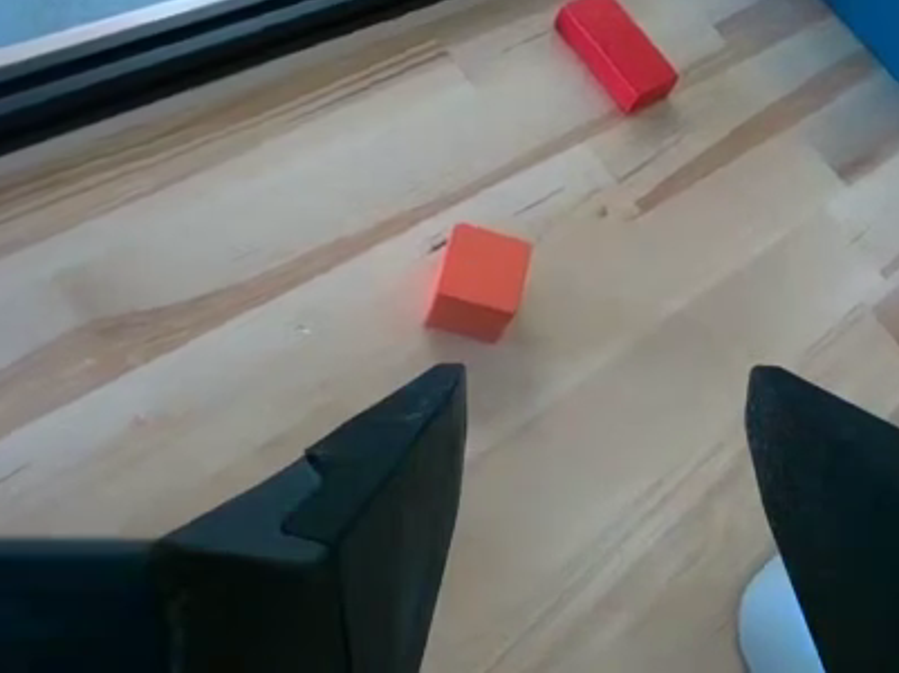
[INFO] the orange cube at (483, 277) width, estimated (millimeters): 31
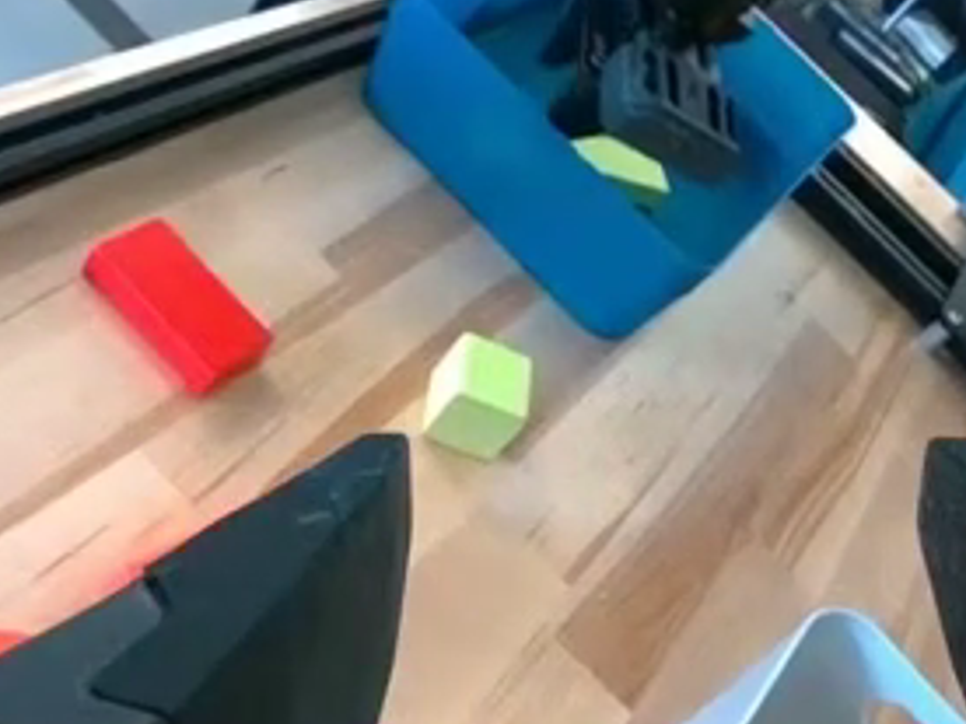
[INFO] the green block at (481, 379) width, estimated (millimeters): 39
